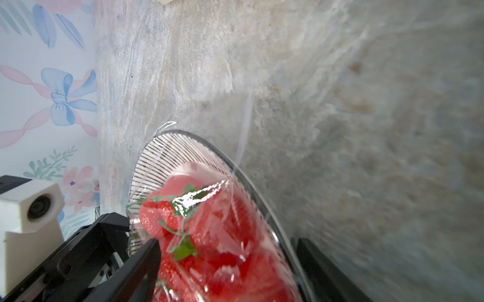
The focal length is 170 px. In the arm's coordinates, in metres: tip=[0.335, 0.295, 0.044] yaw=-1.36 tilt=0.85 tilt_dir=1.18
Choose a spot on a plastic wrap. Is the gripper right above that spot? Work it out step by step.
Plastic wrap: pixel (197, 205)
Spot straight below the gripper: (263, 228)
Gap right in the image ≈ -0.027 m
Gap up in the image ≈ 0.017 m
Image right, in the arm's axes = (cos(yaw), sin(yaw)) = (cos(-1.36), sin(-1.36)) = (0.209, -0.978)
Image up, in the arm's axes = (-sin(yaw), cos(yaw)) = (0.978, 0.209)
Move = gap right * image right + gap up * image up = -0.027 * (0.209, -0.978) + 0.017 * (0.978, 0.209) = (0.011, 0.030) m
Goal = tip + move = (0.335, 0.295) + (0.011, 0.030) = (0.346, 0.325) m
Length of the move = sqrt(0.011^2 + 0.030^2) = 0.032 m
Lined up (within 0.02 m)? 0.032 >= 0.02, so no
